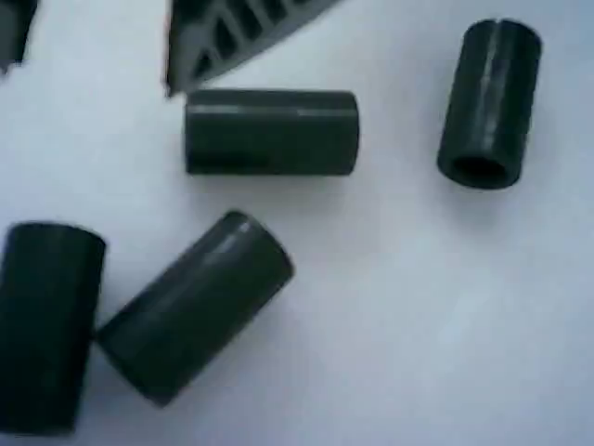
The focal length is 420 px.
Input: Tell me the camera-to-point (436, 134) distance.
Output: 206 mm
